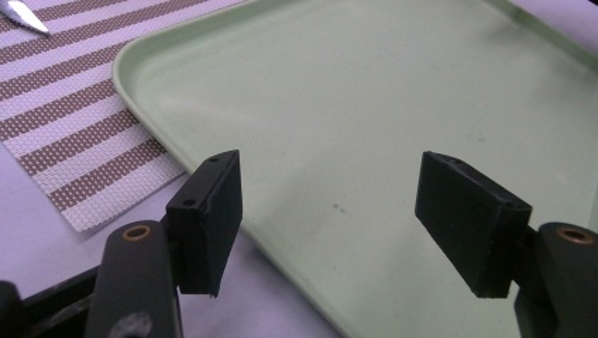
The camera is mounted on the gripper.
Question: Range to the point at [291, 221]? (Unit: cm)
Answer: 14.4 centimeters.

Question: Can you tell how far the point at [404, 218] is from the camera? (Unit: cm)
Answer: 16.2 centimeters.

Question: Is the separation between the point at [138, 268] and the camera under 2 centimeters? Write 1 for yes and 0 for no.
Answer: 0

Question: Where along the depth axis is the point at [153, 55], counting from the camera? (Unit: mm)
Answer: 173 millimeters.

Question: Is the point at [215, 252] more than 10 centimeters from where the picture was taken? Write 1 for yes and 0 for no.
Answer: 0

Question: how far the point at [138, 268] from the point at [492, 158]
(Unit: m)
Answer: 0.221 meters.

